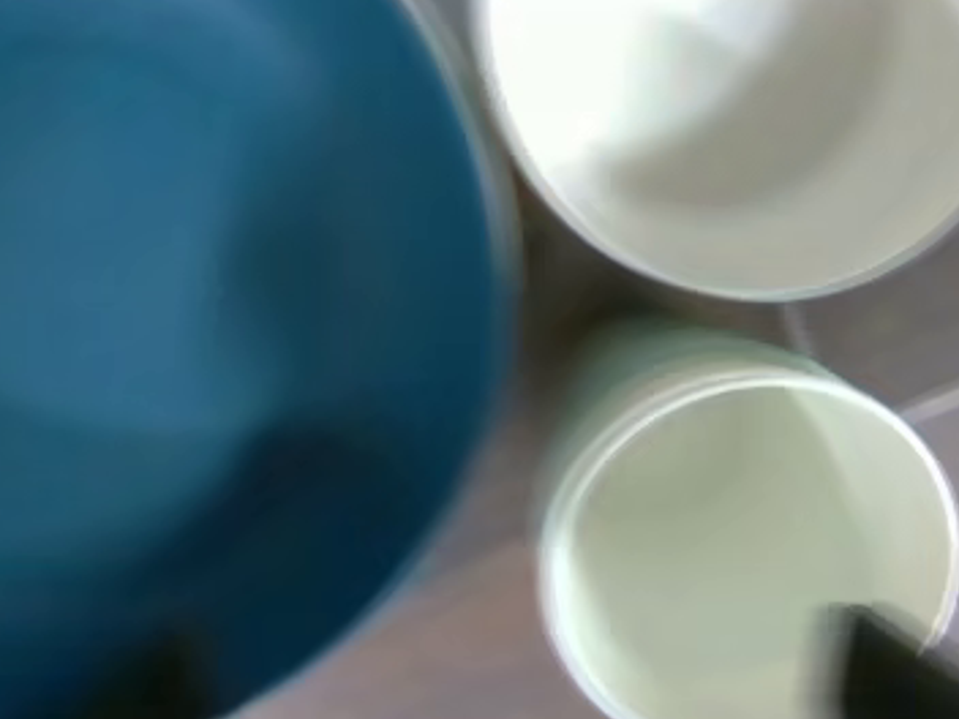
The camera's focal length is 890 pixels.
* **the cup at x=750, y=513 distance from fingertips (m):** 0.160
* **approach-axis distance from the fingertips to the blue bowl at x=83, y=300 (m):** 0.138
* **L/R of the blue bowl at x=83, y=300 w.r.t. gripper:** left
